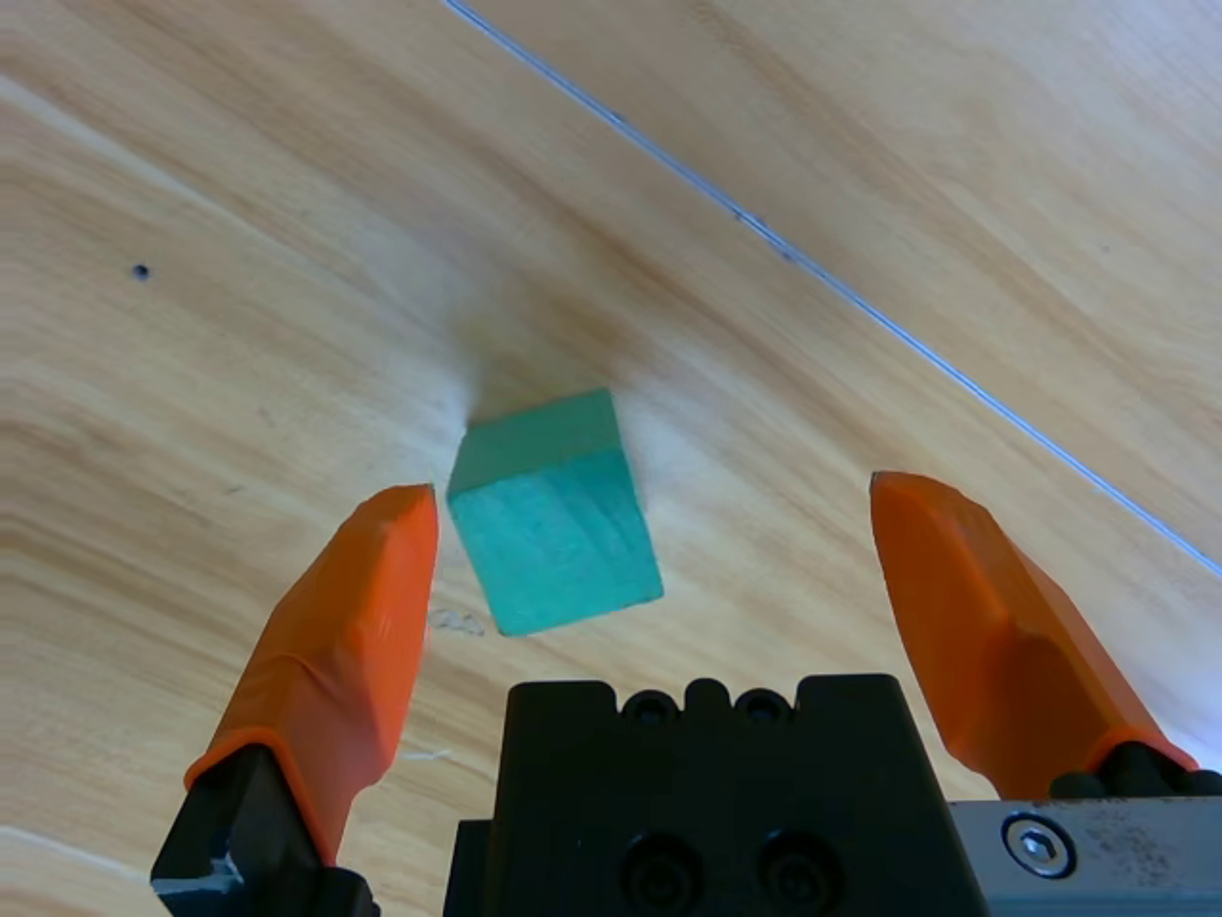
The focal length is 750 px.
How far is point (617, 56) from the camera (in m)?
0.166
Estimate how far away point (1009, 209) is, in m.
0.185
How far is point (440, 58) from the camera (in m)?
0.163
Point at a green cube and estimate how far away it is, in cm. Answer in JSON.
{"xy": [558, 512], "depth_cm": 16.5}
